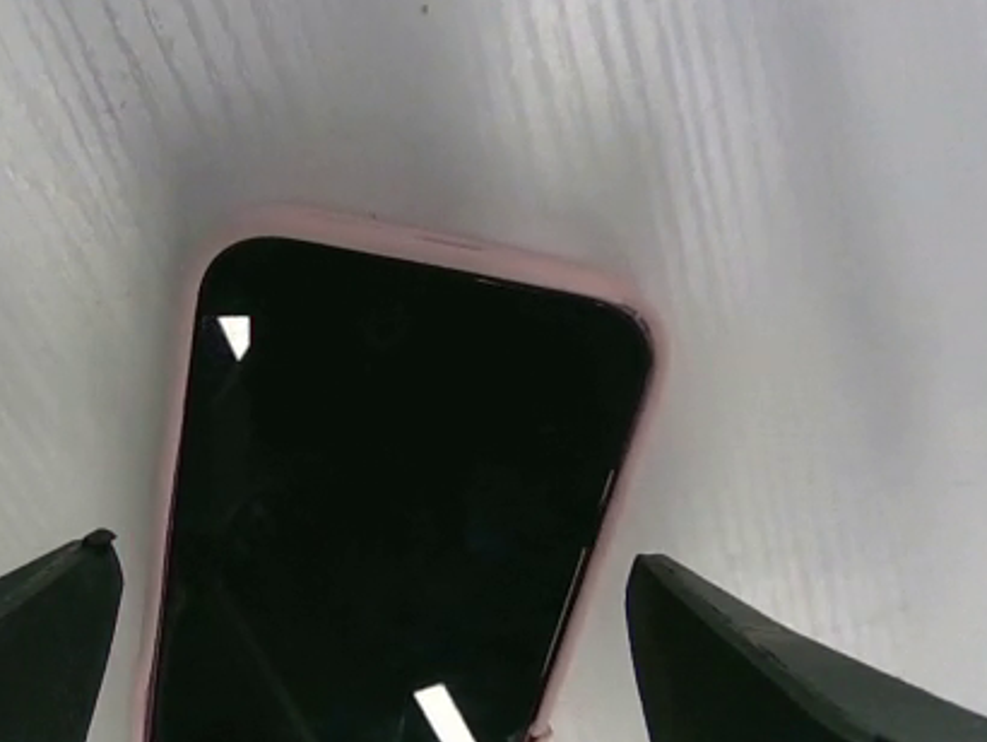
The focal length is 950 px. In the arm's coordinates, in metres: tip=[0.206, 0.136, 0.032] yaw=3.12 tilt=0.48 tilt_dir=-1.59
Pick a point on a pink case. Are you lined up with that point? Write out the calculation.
Pink case: pixel (299, 222)
Going straight down, the gripper lands at: (371, 534)
Error right in the image ~ -0.010 m
Error up in the image ~ 0.051 m
Image right, in the arm's axes = (cos(yaw), sin(yaw)) = (cos(3.12), sin(3.12)) = (-1.000, 0.022)
Image up, in the arm's axes = (-sin(yaw), cos(yaw)) = (-0.022, -1.000)
Move = error right * image right + error up * image up = -0.010 * (-1.000, 0.022) + 0.051 * (-0.022, -1.000) = (0.009, -0.051) m
Target = tip + move = (0.206, 0.136) + (0.009, -0.051) = (0.215, 0.085) m
Length of the move = sqrt(0.009**2 + (-0.051)**2) = 0.052 m
Lined up (within 0.02 m)? 0.052 >= 0.02, so no
